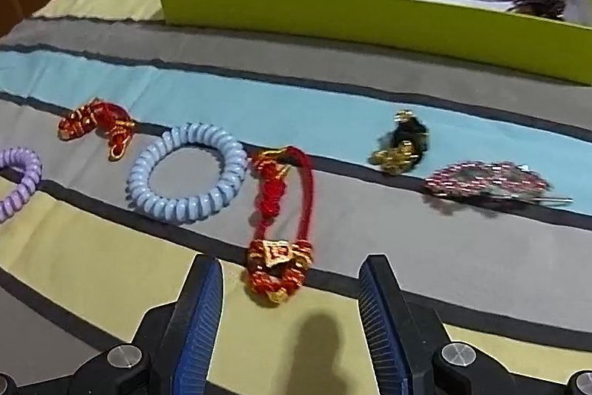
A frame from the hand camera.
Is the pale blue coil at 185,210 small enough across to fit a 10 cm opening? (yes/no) Yes
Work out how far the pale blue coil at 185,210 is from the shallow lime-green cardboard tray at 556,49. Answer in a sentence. The segment joining the pale blue coil at 185,210 and the shallow lime-green cardboard tray at 556,49 has a length of 19.6 cm.
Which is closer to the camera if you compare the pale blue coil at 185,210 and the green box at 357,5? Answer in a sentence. From the camera's viewpoint, the closer of the pale blue coil at 185,210 and the green box at 357,5 is the pale blue coil.
